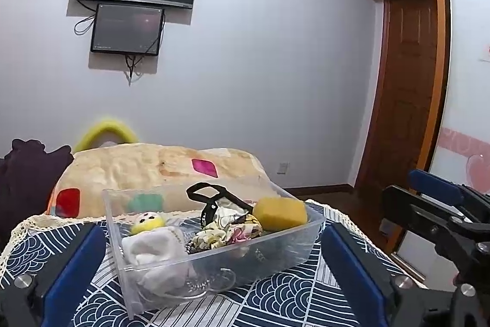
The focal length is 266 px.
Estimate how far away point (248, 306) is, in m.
0.26
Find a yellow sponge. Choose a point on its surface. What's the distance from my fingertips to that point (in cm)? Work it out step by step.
Where the fingertips would meet: at (213, 219), depth ≈ 13.1 cm
Yellow sponge: at (281, 213), depth ≈ 29.5 cm
Forward = object depth − fingertip depth = 29.5 − 13.1 = 16.4 cm
Right of the fingertips ≈ 7.8 cm
Down from the fingertips ≈ 3.7 cm
Straight-line distance = √(forward² + right² + down²) = √(16.4² + 7.8² + 3.7²) = 18.5 cm
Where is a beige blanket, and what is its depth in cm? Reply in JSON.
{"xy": [167, 169], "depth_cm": 80.5}
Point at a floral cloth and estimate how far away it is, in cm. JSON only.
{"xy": [227, 232], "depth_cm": 26.4}
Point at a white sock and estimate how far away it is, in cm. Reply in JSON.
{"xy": [156, 252], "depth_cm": 24.6}
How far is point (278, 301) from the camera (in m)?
0.26
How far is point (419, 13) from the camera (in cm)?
145.5
